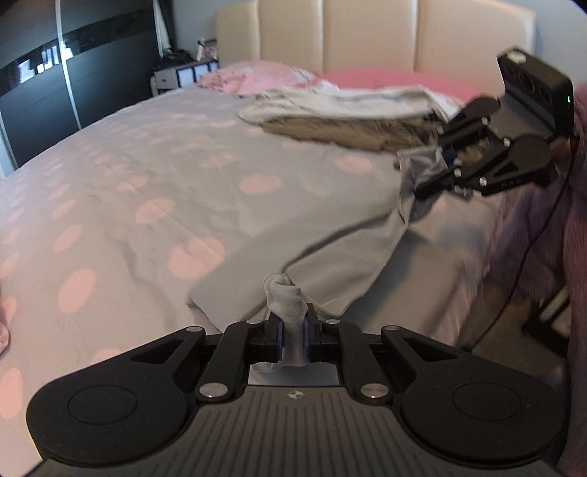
So how far away from us is the grey cover at (128, 184) in this picture?
=> about 47.6 cm
I want to know how far the surface at (296, 183) is from the camera.
=> about 43.4 cm
Which is the more faraway one, the surface at (256, 195) or the surface at (116, 385)?
=> the surface at (256, 195)
How much more distant from the viewpoint is the surface at (94, 161) than the surface at (127, 335)?
=> about 38.5 cm
Is the camera more than 19 cm away from the surface at (445, 296)? (Y/N)
=> Y
Camera distance of the surface at (189, 116)?
=> about 82.2 cm
how far away is the grey cover at (128, 184) from the surface at (296, 183)
=> about 34.5 cm
